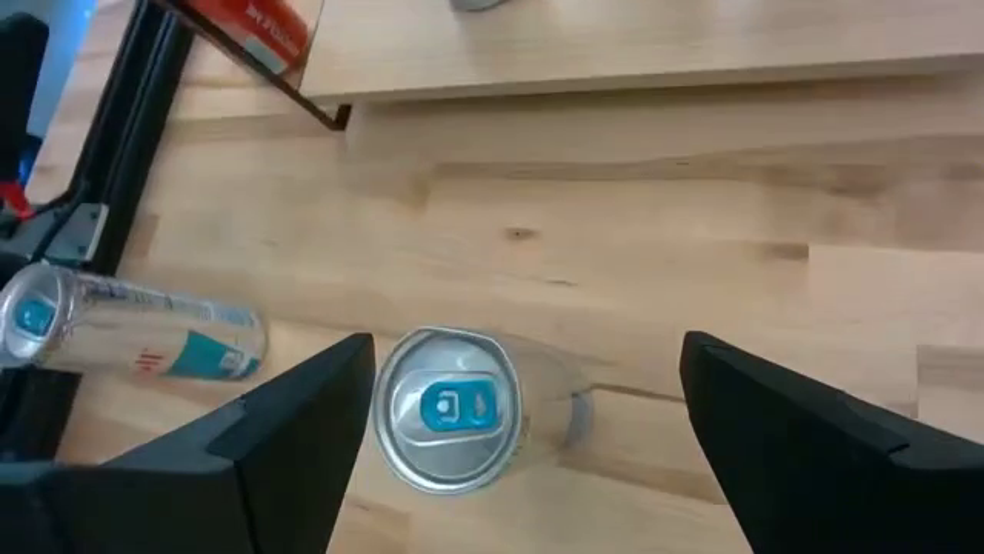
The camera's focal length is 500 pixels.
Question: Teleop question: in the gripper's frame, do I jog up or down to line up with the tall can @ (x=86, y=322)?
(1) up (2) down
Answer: (2) down

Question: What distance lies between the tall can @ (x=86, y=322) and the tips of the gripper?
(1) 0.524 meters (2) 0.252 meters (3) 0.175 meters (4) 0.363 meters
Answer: (2) 0.252 meters

